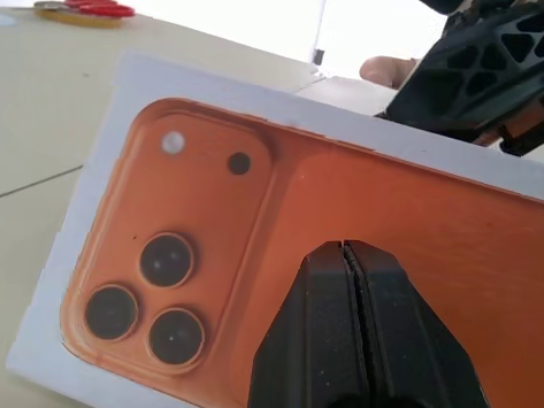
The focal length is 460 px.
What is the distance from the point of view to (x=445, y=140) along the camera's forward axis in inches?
4.40

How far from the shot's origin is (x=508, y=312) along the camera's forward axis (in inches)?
3.98

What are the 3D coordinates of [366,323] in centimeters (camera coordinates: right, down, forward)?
(1.4, 1.7, 6.5)

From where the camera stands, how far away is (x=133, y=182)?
5.02 inches

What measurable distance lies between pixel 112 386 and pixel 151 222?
0.045 metres

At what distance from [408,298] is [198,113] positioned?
0.081 m

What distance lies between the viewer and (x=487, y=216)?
10.6 cm

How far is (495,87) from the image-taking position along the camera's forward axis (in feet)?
0.438

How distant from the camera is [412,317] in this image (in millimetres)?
65

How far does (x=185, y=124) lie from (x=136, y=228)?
31mm

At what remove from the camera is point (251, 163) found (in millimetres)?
122

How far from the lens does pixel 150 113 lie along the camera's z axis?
12.8 cm

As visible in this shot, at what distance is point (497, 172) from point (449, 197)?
13mm

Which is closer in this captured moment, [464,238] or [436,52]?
[464,238]

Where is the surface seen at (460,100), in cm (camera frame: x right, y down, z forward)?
(5.7, -3.1, 13.3)

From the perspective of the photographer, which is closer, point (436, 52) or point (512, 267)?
point (512, 267)

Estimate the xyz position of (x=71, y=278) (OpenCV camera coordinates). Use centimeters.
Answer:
(-5.6, 2.1, 13.0)

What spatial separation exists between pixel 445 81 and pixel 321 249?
7.6 centimetres

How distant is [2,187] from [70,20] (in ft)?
1.701

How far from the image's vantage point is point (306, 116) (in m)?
0.120
